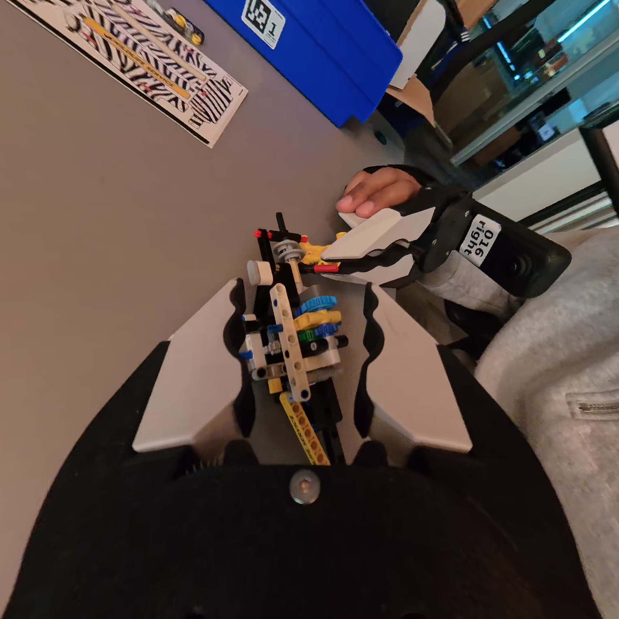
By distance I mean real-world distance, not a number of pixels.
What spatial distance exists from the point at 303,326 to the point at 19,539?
14.0 centimetres

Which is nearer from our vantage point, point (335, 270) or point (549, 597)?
point (549, 597)

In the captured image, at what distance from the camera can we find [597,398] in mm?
212

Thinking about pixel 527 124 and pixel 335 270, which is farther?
pixel 527 124

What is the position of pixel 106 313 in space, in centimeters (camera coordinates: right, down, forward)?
(-10.8, 0.2, 13.8)

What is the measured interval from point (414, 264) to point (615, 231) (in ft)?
0.775

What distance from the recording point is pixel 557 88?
271.6 centimetres

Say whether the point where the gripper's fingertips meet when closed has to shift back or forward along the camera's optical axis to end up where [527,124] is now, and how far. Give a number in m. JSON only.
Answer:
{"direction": "forward", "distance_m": 3.264}

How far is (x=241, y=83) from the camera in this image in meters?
0.266

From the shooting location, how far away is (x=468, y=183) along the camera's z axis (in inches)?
137.02

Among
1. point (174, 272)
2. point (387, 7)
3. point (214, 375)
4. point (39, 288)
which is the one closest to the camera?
point (214, 375)

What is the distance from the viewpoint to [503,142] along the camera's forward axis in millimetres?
3483

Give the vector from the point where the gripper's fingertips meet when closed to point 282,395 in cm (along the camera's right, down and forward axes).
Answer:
(-1.6, 6.6, 0.3)

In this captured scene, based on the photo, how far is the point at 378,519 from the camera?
46mm

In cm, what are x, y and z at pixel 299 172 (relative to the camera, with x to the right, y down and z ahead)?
(-1.0, -14.5, 27.5)

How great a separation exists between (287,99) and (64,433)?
1.210ft

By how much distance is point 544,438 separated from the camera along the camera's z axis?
0.729ft

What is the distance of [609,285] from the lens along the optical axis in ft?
0.811

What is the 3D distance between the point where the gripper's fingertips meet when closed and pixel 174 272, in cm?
8.7

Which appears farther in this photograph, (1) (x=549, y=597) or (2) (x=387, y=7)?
(2) (x=387, y=7)

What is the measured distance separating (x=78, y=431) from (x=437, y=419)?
148 millimetres

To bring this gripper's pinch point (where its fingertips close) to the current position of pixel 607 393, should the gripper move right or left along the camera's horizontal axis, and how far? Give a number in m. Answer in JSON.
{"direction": "right", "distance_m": 0.240}

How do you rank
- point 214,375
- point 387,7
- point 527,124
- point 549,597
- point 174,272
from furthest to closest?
point 527,124, point 387,7, point 174,272, point 214,375, point 549,597

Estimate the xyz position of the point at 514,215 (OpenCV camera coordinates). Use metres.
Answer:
(2.035, -0.937, 2.579)

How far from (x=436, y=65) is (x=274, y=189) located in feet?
7.437

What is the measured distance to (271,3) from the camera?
0.264 m

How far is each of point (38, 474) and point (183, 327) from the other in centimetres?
8.8
